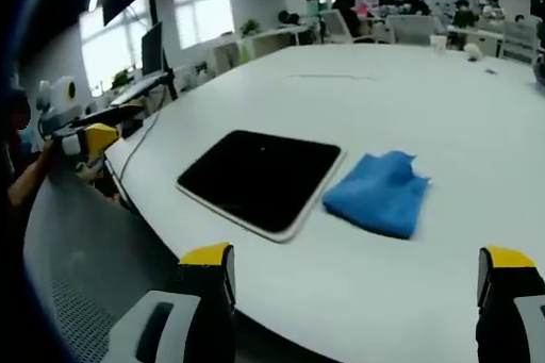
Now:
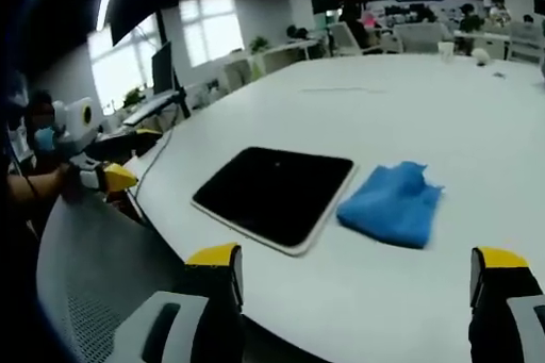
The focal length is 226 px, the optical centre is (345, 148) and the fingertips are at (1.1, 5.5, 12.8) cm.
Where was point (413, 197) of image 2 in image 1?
[401, 186]
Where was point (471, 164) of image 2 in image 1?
[459, 156]
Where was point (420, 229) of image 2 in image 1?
[407, 219]
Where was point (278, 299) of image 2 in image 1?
[264, 288]
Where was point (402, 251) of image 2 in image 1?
[389, 241]
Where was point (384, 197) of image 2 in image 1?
[371, 185]
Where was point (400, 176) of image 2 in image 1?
[388, 165]
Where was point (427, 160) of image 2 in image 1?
[416, 150]
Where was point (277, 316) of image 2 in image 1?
[265, 305]
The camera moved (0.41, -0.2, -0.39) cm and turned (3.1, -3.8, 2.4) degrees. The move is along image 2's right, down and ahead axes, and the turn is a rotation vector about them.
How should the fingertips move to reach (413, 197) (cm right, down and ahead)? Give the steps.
Match in image 1: (401, 186)
Lens distortion: small
Without the rotation = (401, 186) rotated by (-3.1, 3.8, -2.4) degrees = (420, 197)
Shift in x = 420 - 413 = 7 px, too small to triangulate
Depth by eye ~ 23.2 cm
Right of the camera ~ 7.3 cm
Down from the camera ~ 5.3 cm
From the fingertips = (right, down, depth) - fingertips = (7.3, 5.3, 23.2) - (1.1, 5.5, 12.8) = (6.2, -0.2, 10.4) cm
Would closing now pinch that exact spot? no
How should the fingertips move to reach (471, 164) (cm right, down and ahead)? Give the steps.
Match in image 1: (459, 156)
Lens distortion: too large to triangulate
Depth by eye ~ 27.8 cm
Right of the camera ~ 17.3 cm
Down from the camera ~ 2.2 cm
From the fingertips = (right, down, depth) - fingertips = (17.3, 2.2, 27.8) - (1.1, 5.5, 12.8) = (16.2, -3.3, 15.0) cm
Would closing now pinch that exact spot? no
